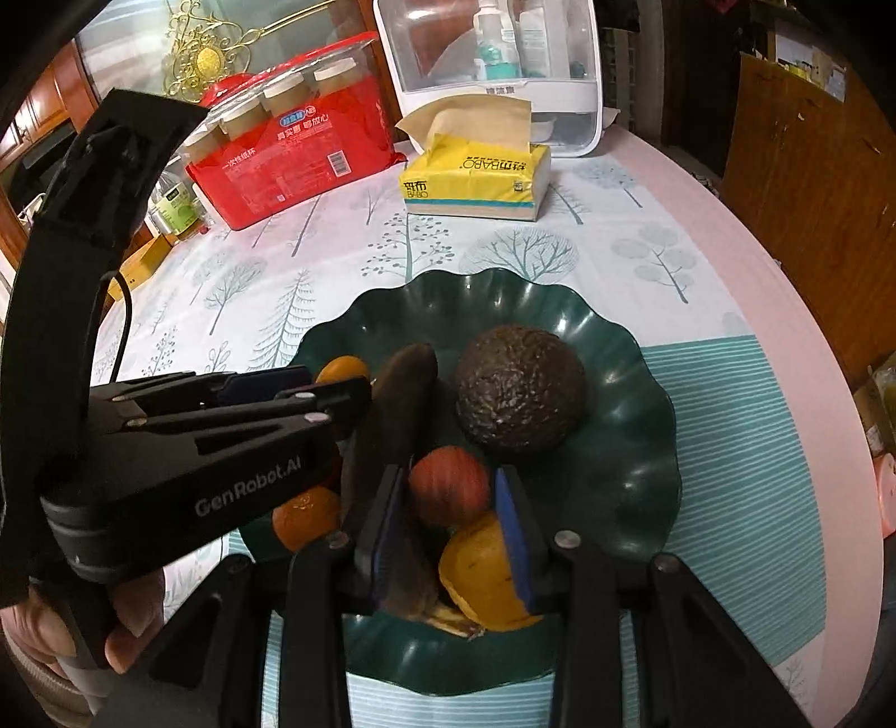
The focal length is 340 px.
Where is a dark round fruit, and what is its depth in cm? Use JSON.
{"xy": [521, 385], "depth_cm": 13.0}
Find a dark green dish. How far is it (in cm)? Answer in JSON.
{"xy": [611, 484], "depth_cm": 14.8}
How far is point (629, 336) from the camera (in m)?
0.17
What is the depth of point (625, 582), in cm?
6.3
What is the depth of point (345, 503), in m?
0.14
